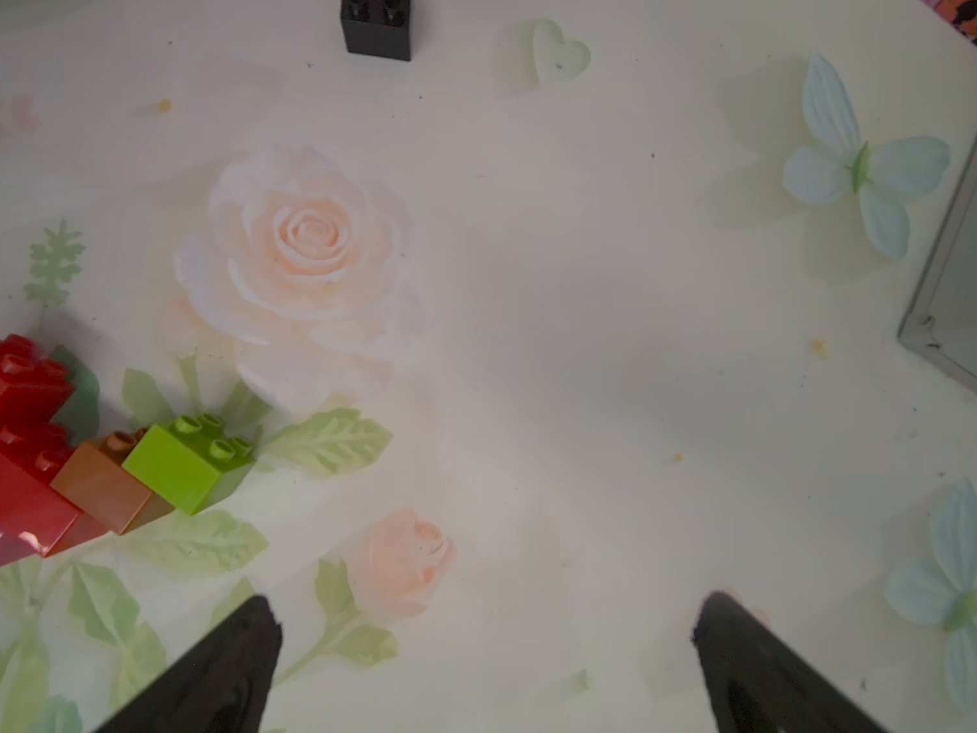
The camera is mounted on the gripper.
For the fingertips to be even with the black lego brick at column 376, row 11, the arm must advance 18.7 centimetres.
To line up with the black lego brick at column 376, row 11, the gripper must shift left.
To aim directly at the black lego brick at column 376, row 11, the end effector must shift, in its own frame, up.
